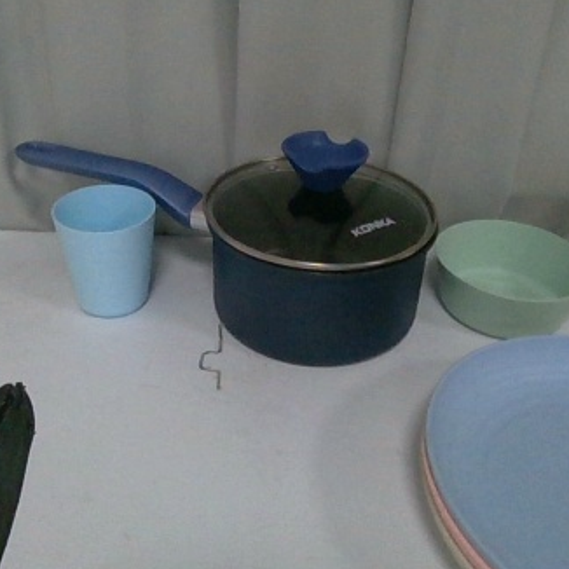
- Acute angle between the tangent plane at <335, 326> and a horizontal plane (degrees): 84
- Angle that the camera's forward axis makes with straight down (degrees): 57
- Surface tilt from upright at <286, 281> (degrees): 10
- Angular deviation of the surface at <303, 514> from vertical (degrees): 90
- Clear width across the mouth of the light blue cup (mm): 68
